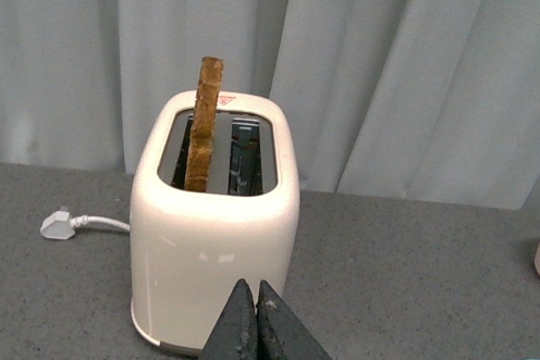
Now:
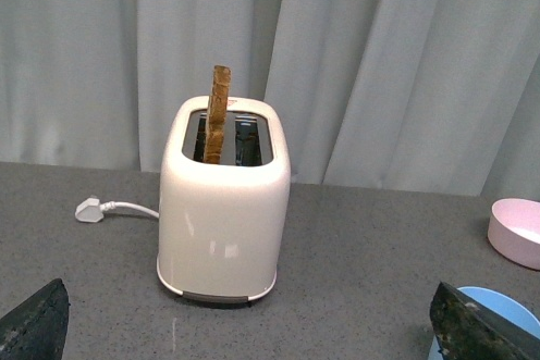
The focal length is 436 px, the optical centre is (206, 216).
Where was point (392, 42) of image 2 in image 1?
[430, 27]
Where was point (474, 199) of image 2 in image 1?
[515, 214]
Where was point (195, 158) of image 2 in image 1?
[175, 180]
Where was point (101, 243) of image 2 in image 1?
[69, 267]
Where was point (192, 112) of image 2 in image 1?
[177, 114]
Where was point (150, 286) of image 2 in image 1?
[123, 328]
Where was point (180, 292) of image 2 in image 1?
[156, 342]
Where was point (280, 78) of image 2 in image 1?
[290, 69]
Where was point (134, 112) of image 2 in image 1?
[117, 105]
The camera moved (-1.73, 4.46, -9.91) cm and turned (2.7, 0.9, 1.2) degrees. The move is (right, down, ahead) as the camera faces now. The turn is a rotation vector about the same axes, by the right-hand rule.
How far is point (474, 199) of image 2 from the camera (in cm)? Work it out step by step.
In image 1: (515, 214)
Lens distortion: small
With the camera's turn undone = (515, 214) rotated by (-2.7, -0.9, -1.2) degrees = (505, 228)
Shift in x = 505 − 474 = 31 px
Pixels from centre = 505 − 206 = 299 px
Depth = (focal length × move right − pixels from centre × move ahead) ÷ shift = (436 × (-1.73) − 299 × (-9.91)) ÷ 31 = (-754.28 − (-2963.09)) ÷ 31 = 2208.81 ÷ 31 = 71.3 cm
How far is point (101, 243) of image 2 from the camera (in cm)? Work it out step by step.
In image 1: (69, 267)
Lens distortion: small
With the camera's turn undone = (69, 267) rotated by (-2.7, -0.9, -1.2) degrees = (62, 291)
Shift in y = 291 − 243 = 48 px
Pixels from centre = 291 − 216 = 75 px
Depth = (focal length × move down − pixels from centre × move ahead) ÷ shift = (436 × 4.46 − 75 × (-9.91)) ÷ 48 = (1944.56 − (-743.25)) ÷ 48 = 2687.81 ÷ 48 = 56.0 cm
